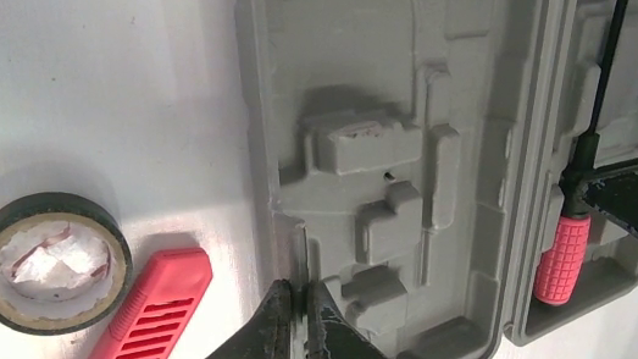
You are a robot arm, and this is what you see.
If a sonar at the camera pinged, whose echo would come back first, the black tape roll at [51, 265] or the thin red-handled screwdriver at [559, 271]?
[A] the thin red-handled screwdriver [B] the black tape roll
[B]

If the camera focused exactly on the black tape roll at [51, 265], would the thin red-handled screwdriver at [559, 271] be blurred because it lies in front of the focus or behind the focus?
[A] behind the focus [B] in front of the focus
[A]

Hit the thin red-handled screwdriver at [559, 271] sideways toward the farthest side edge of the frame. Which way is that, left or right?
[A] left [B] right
[A]

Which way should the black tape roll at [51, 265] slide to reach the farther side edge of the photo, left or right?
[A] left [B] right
[B]

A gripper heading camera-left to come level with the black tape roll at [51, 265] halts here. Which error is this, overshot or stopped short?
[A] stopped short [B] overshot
[A]

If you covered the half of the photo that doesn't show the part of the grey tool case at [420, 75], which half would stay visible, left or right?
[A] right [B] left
[A]

